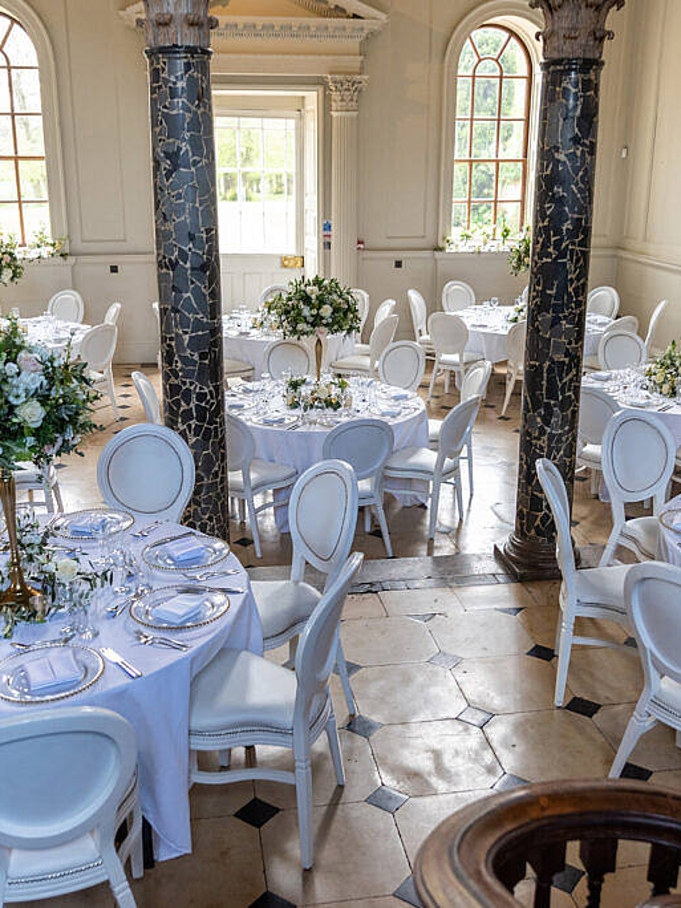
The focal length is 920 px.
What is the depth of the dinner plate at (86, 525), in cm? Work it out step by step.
Edge pixels: (51, 529), (134, 520)
Physical span across the view ≈ 35.1 cm
Span in pixels = √((134 - 51)² + (529 - 520)²) = 83 px
Depth = focal length × physical span / span in pixels = 920 × 35.1 / 83 = 389.1 cm
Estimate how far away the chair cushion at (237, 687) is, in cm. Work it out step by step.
Edge pixels: (192, 691), (297, 691)
Physical span across the view ≈ 35.7 cm
Span in pixels = 297 - 192 = 105 px
Depth = focal length × physical span / span in pixels = 920 × 35.7 / 105 = 312.8 cm
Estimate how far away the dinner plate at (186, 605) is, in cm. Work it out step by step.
Edge pixels: (130, 608), (229, 608)
Physical span across the view ≈ 33.9 cm
Span in pixels = 229 - 130 = 99 px
Depth = focal length × physical span / span in pixels = 920 × 33.9 / 99 = 315.0 cm
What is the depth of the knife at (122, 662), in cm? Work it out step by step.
Edge pixels: (100, 646), (139, 678)
Physical span across the view ≈ 15.5 cm
Span in pixels = √((139 - 100)² + (678 - 646)²) = 50 px
Depth = focal length × physical span / span in pixels = 920 × 15.5 / 50 = 285.2 cm
